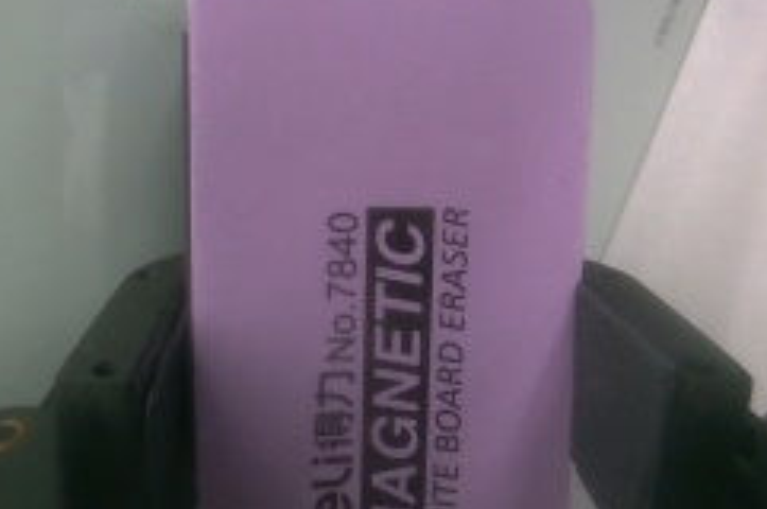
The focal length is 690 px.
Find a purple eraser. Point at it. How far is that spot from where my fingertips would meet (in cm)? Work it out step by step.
Where the fingertips would meet: at (364, 310), depth ≈ 11.4 cm
Purple eraser: at (393, 52), depth ≈ 7.8 cm
Forward = object depth - fingertip depth = 7.8 - 11.4 = -3.6 cm
Right of the fingertips ≈ 0.0 cm
Down from the fingertips ≈ -3.2 cm
Total distance = √(forward² + right² + down²) = √((-3.6)² + 0.0² + (-3.2)²) = 4.8 cm
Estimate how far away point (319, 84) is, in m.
0.078
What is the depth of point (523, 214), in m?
0.081
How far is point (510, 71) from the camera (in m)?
0.080
